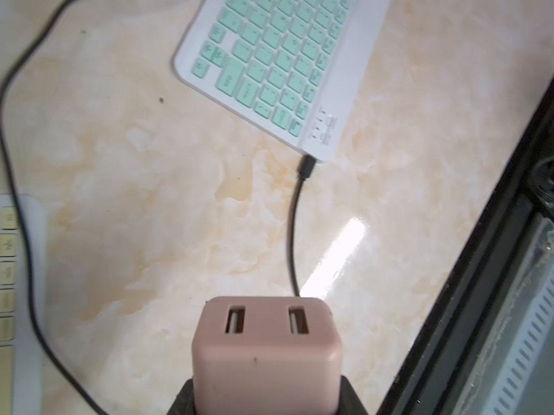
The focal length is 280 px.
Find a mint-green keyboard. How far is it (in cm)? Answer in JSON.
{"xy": [272, 63], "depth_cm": 24.0}
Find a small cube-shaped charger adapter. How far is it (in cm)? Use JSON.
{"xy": [267, 349], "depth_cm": 6.7}
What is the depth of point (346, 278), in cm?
24.5
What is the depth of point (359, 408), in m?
0.078
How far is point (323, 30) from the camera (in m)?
0.255
